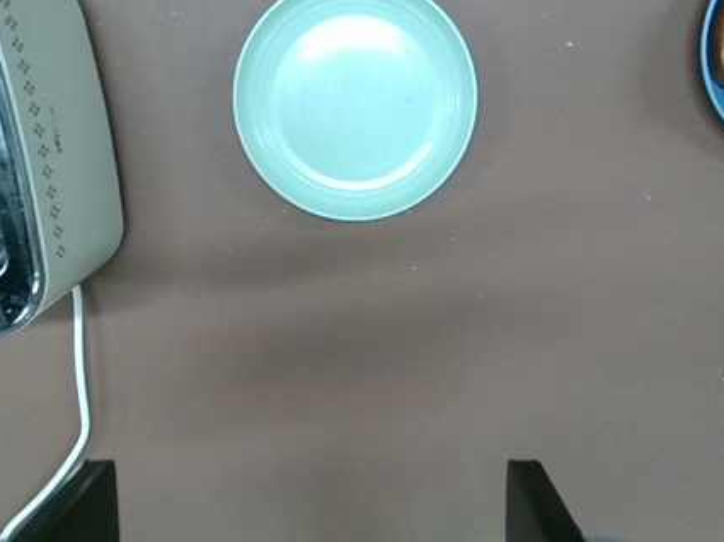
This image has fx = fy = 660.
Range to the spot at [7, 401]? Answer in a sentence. The estimated depth of the spot at [7, 401] from the camera is 24.4 inches.
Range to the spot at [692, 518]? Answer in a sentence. The estimated depth of the spot at [692, 518] from the camera is 27.1 inches.
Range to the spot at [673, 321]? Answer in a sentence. The estimated depth of the spot at [673, 321] from the camera is 24.6 inches.
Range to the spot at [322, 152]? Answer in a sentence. The estimated depth of the spot at [322, 152] from the camera is 22.1 inches.
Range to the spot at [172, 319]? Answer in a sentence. The estimated depth of the spot at [172, 319] from the camera is 23.8 inches.
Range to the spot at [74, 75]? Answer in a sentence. The estimated depth of the spot at [74, 75] from the camera is 18.7 inches.
